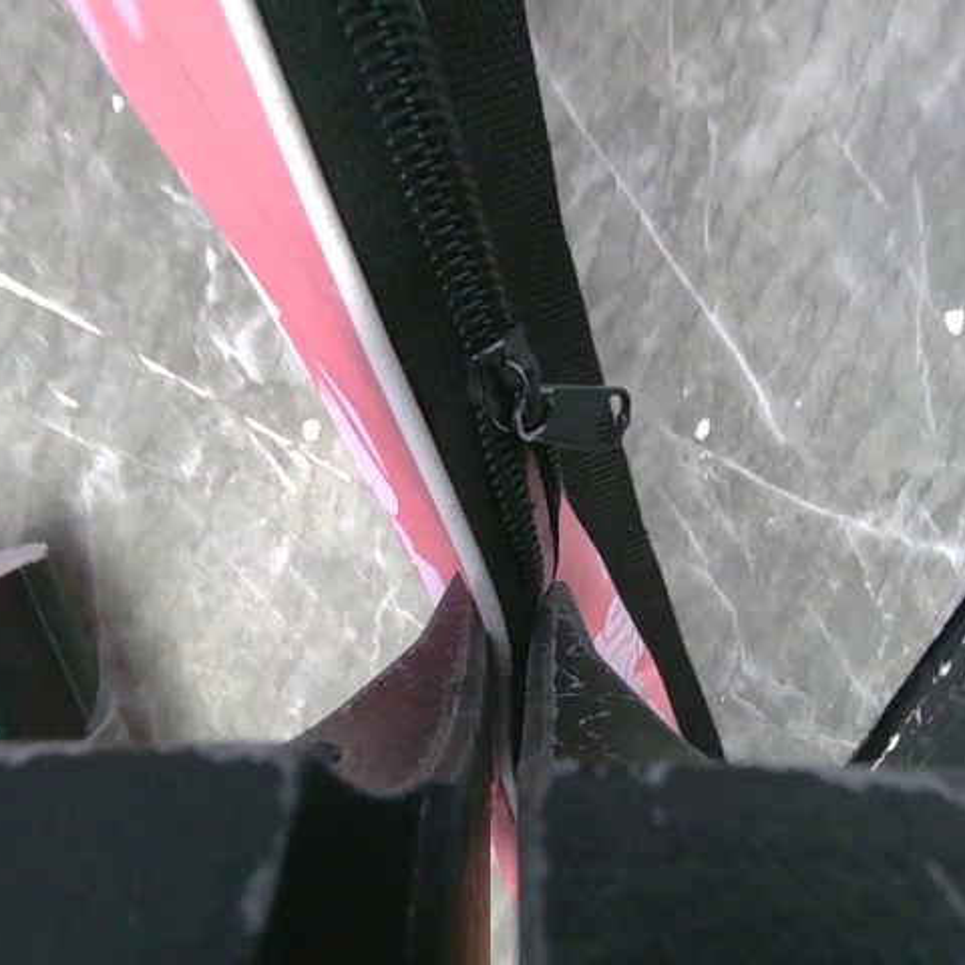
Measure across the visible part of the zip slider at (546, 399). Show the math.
Physical size ≈ 2.0 cm
Opposite edges: (473, 357), (618, 442)
Apparent size = sqrt((618 - 473)^2 + (442 - 357)^2) = 168 px
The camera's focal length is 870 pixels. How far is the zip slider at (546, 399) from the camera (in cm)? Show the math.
Depth = focal length * physical size / apparent size = 870 * 2.0 / 168 = 10.4 cm
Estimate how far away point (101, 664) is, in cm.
31.3
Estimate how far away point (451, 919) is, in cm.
6.1
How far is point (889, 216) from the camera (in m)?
0.321
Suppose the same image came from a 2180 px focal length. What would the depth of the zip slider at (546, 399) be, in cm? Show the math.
Depth = focal length * physical size / apparent size = 2180 * 2.0 / 168 = 26.0 cm
